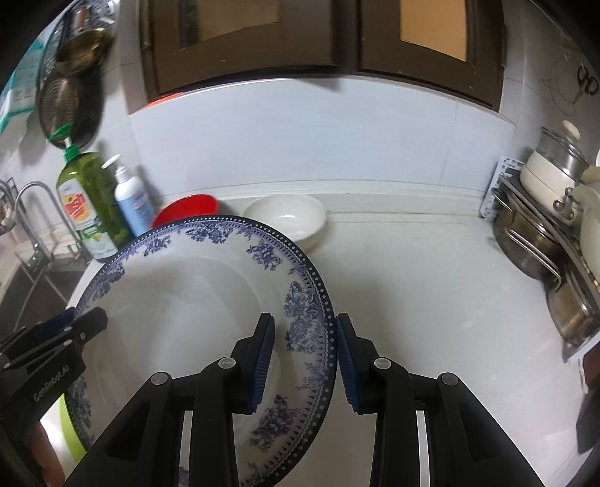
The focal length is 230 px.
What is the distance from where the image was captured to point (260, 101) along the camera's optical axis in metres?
0.287

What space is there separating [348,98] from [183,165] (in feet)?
0.983

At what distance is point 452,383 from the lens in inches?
2.39

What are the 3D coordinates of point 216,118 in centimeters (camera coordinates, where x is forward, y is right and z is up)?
(29.9, -13.7, 22.0)

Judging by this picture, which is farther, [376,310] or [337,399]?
[376,310]

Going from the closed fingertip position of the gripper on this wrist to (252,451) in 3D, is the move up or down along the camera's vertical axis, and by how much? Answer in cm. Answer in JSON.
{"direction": "down", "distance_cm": 5.3}

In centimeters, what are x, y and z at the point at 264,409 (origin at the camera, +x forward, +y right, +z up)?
(9.4, -1.9, -7.4)

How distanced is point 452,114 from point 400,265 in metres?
0.291

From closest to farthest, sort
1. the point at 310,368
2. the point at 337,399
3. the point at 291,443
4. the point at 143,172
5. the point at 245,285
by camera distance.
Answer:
the point at 291,443 → the point at 310,368 → the point at 245,285 → the point at 337,399 → the point at 143,172

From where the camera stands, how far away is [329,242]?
366 mm

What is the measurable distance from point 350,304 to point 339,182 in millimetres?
221

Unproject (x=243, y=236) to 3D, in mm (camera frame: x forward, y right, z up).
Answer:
(171, -45, 15)

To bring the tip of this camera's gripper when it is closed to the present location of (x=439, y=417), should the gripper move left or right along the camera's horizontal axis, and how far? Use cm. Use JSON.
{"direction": "right", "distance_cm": 4.3}

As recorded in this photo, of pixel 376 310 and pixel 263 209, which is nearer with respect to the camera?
pixel 376 310

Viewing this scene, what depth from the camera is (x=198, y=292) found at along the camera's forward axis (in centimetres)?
16.0

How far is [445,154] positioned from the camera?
0.343 meters

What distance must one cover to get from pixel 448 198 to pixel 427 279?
0.694 ft

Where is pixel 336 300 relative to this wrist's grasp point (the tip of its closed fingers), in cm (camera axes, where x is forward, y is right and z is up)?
(16.0, 4.1, -1.8)

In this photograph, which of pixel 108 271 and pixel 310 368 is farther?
pixel 108 271

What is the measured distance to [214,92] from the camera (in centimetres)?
26.7

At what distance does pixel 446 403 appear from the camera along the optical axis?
0.173 feet

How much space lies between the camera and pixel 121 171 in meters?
0.286

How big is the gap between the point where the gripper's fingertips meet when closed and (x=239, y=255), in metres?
0.071

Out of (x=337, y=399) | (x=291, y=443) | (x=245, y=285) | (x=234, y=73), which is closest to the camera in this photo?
(x=291, y=443)

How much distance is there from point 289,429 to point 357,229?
0.344 m

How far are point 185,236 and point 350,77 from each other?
1.048 ft

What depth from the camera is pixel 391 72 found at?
0.955 ft
